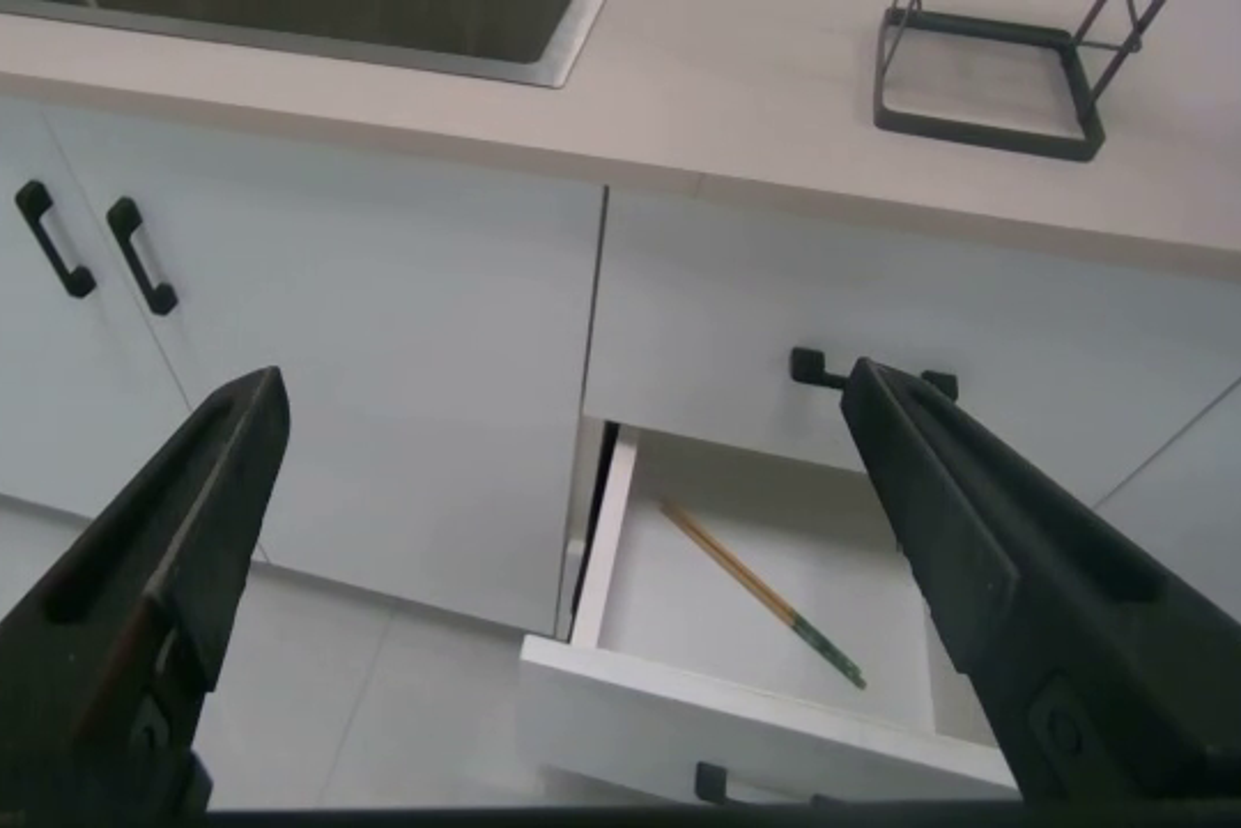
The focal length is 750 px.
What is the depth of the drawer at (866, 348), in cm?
41.6
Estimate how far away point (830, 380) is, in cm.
45.0
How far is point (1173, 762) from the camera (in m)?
0.065
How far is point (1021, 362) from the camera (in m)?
0.420
